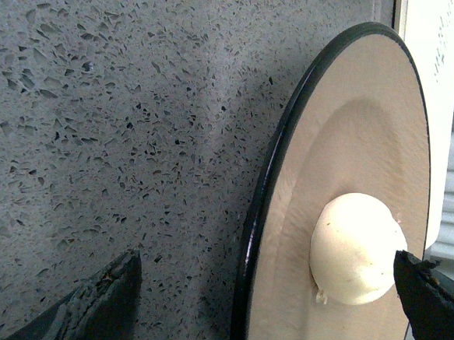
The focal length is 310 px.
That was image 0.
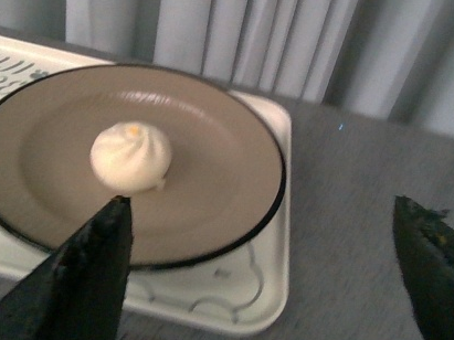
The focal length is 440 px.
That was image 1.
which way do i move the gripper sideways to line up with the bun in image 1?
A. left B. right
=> A.
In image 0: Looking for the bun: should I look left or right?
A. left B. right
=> B.
